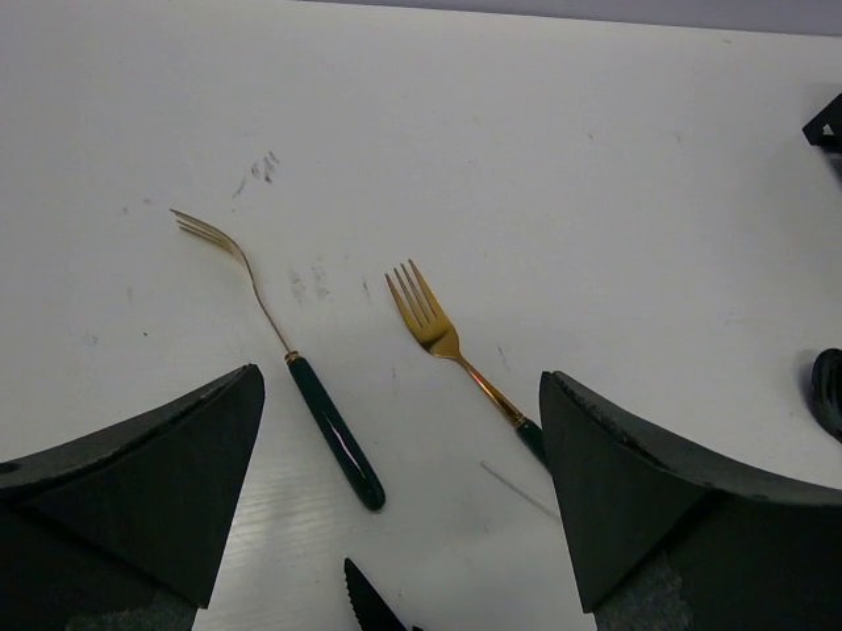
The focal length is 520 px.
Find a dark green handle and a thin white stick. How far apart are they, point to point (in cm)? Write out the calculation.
Dark green handle: pixel (355, 466), depth ≈ 24.5 cm
Thin white stick: pixel (528, 496), depth ≈ 26.2 cm
Difference in the image plane ≈ 8.8 cm
Depth difference = 26.2 − 24.5 = 1.7 cm
Total distance = √(difference in the image plane² + depth difference²) = √(8.8² + 1.7²) = 9.0 cm
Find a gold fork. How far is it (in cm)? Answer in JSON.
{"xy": [430, 327], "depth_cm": 28.9}
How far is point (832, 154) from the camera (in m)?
0.444
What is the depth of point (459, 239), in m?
0.325
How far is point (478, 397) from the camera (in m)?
0.280
